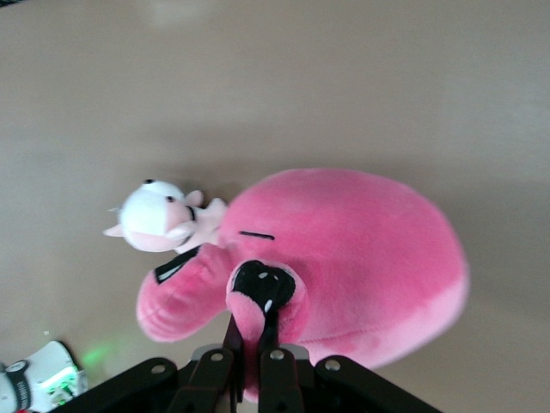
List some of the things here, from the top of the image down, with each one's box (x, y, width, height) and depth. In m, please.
small white plush toy: [104, 179, 123, 75], 0.487 m
white electronic device: [0, 342, 88, 71], 0.919 m

